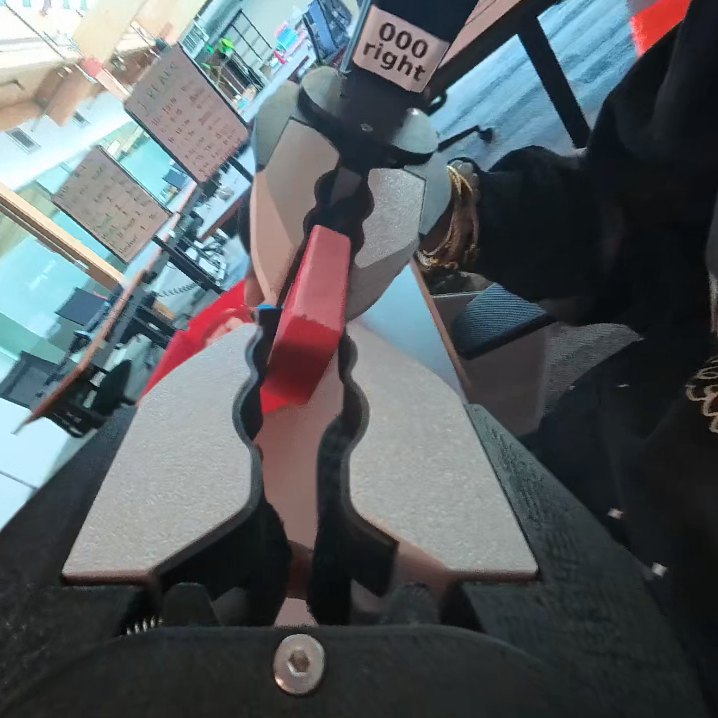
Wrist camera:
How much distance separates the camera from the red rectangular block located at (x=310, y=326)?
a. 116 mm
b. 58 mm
a.
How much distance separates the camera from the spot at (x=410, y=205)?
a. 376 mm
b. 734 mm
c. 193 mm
c.
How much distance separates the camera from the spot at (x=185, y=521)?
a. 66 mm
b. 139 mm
a.
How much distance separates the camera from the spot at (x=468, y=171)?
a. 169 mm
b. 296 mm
b.
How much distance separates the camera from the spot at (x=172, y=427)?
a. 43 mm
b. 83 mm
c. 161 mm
b.
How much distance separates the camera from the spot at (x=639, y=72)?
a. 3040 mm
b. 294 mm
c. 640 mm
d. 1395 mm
b.
